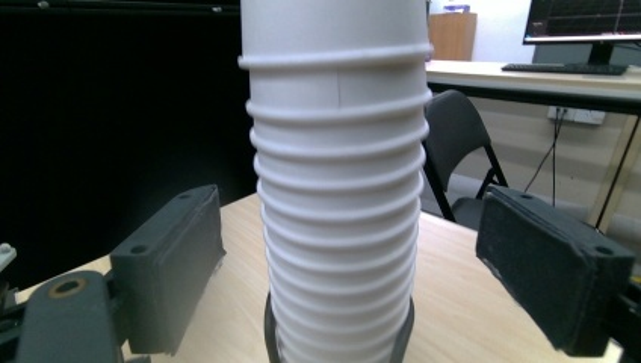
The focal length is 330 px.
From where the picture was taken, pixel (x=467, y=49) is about 152.5 in away.
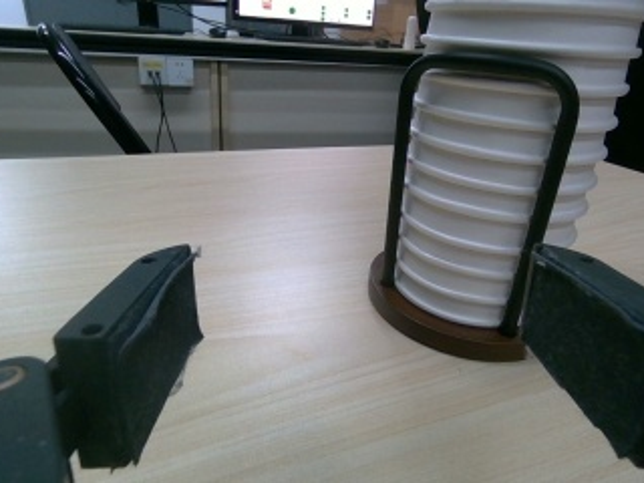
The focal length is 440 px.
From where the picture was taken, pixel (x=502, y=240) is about 7.3 in away.
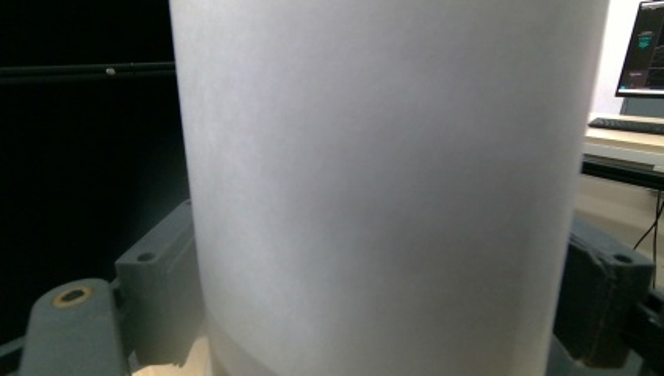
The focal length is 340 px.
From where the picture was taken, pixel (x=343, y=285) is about 2.0 in away.
